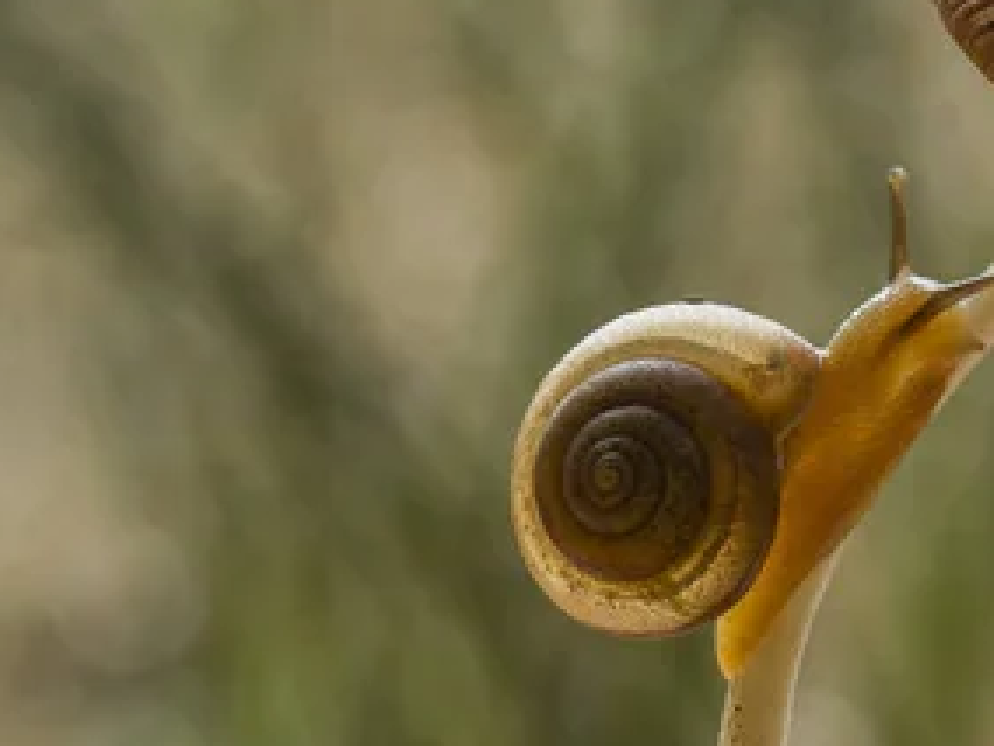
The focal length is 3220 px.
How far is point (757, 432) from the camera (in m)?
0.131
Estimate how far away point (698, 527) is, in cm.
12.9
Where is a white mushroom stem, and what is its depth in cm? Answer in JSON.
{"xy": [775, 684], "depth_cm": 13.9}
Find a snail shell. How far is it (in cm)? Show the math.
Location: (659, 464)
Edges: (579, 618), (740, 313)
Size in pixels = sqrt((740 - 579)^2 + (618 - 313)^2) = 345 px
Real size ≈ 1.4 cm
Depth = focal length * real size / size in pixels = 3220 * 1.4 / 345 = 13.1 cm
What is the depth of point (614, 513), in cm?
12.8
